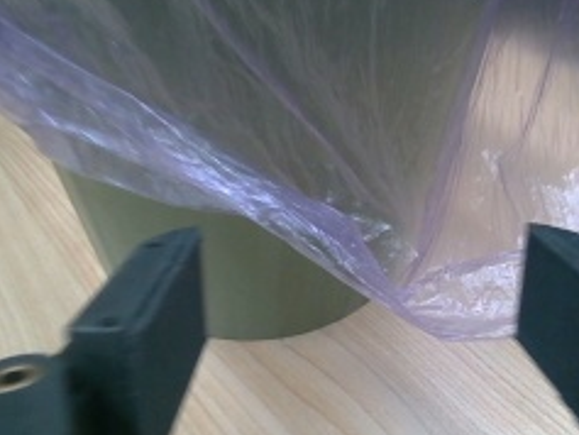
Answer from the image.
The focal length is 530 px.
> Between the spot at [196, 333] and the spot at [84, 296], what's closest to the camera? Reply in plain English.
the spot at [196, 333]
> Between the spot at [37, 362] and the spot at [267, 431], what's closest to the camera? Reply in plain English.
the spot at [37, 362]
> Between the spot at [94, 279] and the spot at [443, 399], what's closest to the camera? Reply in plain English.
the spot at [443, 399]
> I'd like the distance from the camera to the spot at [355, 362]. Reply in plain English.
0.23 metres, roughly.
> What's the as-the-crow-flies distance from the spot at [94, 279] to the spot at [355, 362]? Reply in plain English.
Close to 0.13 metres.
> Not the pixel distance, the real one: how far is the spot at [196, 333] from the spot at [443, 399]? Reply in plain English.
Roughly 0.16 metres in a straight line.
